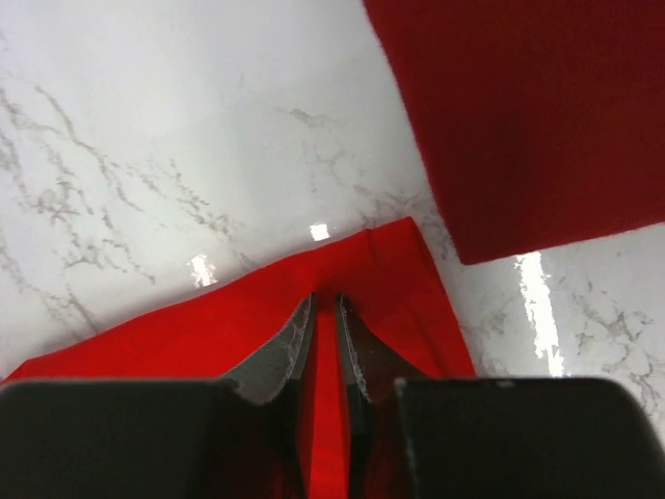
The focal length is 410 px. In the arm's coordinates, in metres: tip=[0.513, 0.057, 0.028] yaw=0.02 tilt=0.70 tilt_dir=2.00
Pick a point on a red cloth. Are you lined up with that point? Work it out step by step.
Red cloth: pixel (534, 98)
Spot straight below the gripper: (328, 304)
Gap right in the picture ≈ 0.057 m
Gap up in the picture ≈ 0.065 m
Picture right, in the arm's axes = (cos(yaw), sin(yaw)) = (cos(0.02), sin(0.02)) = (1.000, 0.020)
Picture up, in the arm's axes = (-sin(yaw), cos(yaw)) = (-0.020, 1.000)
Move = gap right * picture right + gap up * picture up = 0.057 * (1.000, 0.020) + 0.065 * (-0.020, 1.000) = (0.056, 0.066) m
Goal = tip + move = (0.513, 0.057) + (0.056, 0.066) = (0.569, 0.123) m
Length of the move = sqrt(0.056^2 + 0.066^2) = 0.087 m
Lined up (within 0.02 m)? 0.087 >= 0.02, so no
